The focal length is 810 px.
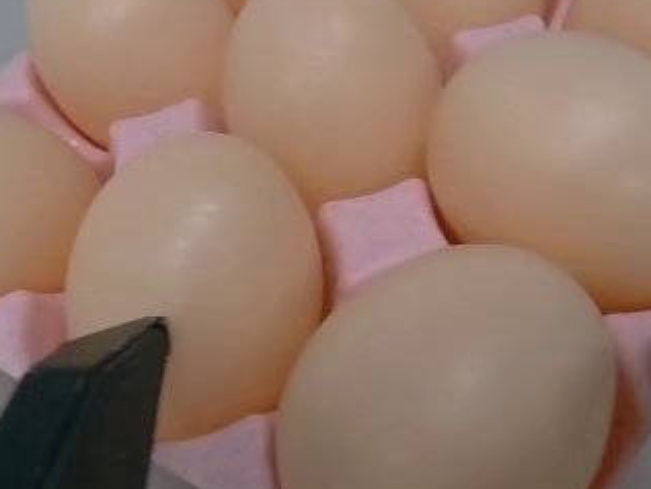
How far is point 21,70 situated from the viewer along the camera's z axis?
0.156 metres

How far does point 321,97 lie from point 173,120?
0.028 meters

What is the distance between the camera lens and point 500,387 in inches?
3.40

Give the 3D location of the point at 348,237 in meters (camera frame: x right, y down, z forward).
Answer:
(0.003, -0.001, 0.118)

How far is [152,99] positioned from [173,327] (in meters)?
0.058

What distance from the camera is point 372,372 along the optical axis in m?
0.091

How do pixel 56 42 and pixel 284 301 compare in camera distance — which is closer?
pixel 284 301

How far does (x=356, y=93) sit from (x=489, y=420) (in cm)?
6.1

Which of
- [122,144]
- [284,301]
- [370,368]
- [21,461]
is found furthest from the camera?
[122,144]

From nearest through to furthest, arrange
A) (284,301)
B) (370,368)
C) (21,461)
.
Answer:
(21,461) → (370,368) → (284,301)

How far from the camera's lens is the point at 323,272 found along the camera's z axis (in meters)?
0.119

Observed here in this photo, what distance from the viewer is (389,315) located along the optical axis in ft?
0.316

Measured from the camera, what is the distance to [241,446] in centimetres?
10.1

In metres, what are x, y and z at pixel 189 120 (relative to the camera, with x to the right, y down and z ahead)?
(-0.023, -0.021, 0.138)

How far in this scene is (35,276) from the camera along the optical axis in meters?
0.124

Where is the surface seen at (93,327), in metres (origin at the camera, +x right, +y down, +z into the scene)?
(-0.031, 0.011, 0.108)

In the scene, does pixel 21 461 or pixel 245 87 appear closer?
pixel 21 461

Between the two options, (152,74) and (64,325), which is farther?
(152,74)

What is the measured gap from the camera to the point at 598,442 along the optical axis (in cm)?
9.3

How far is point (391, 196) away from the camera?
0.123 meters

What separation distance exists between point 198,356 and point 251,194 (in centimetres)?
2.4

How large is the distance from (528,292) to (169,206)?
4.9cm
